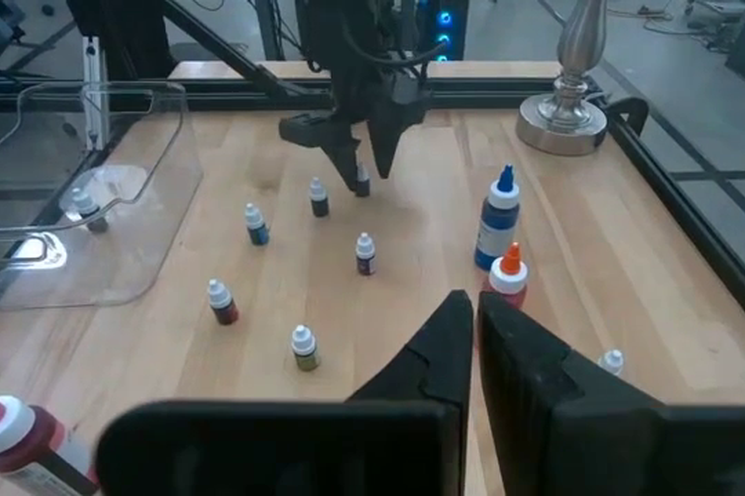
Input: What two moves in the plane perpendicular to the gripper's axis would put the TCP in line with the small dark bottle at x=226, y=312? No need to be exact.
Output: 19 centimeters to the left, 14 centimeters down
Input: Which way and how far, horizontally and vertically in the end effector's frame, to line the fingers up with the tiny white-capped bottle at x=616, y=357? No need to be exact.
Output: 13 centimeters to the right, 15 centimeters down
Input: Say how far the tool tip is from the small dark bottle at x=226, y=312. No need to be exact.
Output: 34 centimeters
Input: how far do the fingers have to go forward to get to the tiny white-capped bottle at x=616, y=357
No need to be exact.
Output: 20 centimeters
